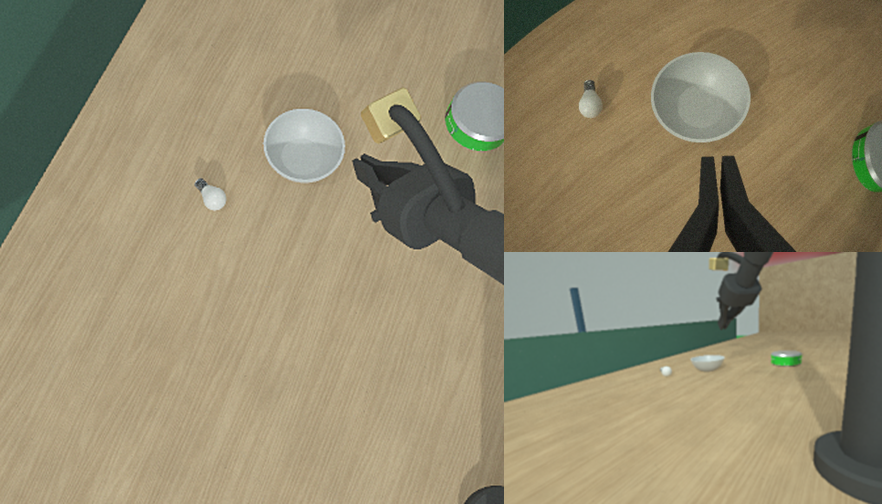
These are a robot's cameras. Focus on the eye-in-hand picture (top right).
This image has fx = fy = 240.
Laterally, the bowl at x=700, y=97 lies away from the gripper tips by 0.3 centimeters left.
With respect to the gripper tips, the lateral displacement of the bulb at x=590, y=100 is 12.3 centimeters left.
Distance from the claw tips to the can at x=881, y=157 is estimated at 22.0 centimeters.
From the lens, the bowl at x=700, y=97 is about 26.6 centimeters away.
